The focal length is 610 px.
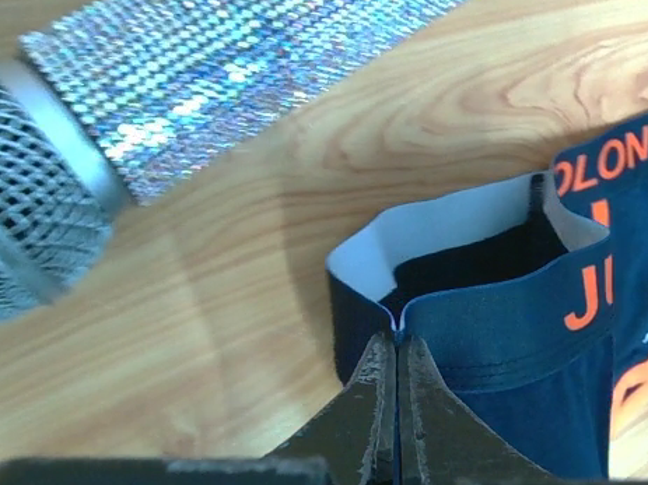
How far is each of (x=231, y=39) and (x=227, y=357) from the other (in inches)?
4.36

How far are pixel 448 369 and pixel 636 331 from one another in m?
0.207

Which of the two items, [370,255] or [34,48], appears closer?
[34,48]

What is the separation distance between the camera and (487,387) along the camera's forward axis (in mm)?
156

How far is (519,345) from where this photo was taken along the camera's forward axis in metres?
0.156

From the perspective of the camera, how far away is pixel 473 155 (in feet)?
0.739

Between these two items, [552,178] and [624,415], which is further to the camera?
[624,415]

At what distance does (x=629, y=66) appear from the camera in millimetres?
250

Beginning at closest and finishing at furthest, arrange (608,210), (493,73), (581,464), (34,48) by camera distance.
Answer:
(34,48) < (581,464) < (493,73) < (608,210)

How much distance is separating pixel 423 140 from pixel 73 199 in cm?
12.6

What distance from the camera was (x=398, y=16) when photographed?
144 millimetres

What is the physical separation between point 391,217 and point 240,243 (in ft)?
0.175

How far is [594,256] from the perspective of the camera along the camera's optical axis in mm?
160

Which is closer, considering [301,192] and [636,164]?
[301,192]

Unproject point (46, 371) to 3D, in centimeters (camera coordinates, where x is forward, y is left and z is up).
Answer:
(17.7, 7.6, -3.6)

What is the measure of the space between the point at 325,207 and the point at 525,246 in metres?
0.081

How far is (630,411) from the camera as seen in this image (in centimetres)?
36.7

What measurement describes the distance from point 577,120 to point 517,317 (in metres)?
0.129

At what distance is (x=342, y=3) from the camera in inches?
5.32

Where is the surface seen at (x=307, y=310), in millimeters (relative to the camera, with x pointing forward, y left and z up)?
(213, 5, -24)

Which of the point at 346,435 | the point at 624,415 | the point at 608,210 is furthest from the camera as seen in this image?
the point at 624,415

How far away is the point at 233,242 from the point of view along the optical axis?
0.190 meters

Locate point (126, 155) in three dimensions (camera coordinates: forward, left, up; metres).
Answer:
(0.122, 0.037, 0.016)
